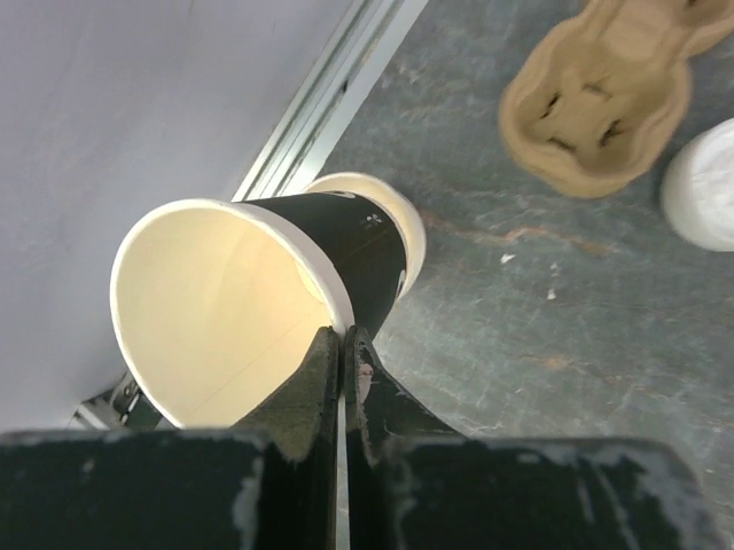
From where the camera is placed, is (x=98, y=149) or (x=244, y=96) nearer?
(x=98, y=149)

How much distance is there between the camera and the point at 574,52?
35.5 centimetres

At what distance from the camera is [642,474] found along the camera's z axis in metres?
0.032

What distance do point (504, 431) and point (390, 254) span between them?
0.305 metres

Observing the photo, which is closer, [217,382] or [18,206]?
[217,382]

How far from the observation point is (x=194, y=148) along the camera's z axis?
1.391 feet

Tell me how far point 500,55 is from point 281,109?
8.58 inches

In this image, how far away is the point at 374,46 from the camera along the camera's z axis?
1.509 feet

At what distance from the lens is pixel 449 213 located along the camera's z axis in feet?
1.429

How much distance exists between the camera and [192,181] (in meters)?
0.453

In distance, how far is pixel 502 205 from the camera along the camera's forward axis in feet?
1.394

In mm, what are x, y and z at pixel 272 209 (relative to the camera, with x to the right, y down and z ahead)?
(-28, -19, 145)

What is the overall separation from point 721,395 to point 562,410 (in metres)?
0.118

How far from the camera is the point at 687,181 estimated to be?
0.353 metres

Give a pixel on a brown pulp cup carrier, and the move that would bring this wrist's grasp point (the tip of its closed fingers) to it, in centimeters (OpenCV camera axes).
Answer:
[611,85], offset (18.3, -15.6, 21.3)

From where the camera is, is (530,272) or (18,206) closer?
(18,206)

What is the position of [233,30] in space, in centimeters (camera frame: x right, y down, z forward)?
(-10.2, -18.6, 37.3)

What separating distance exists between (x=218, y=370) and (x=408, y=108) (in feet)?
1.071
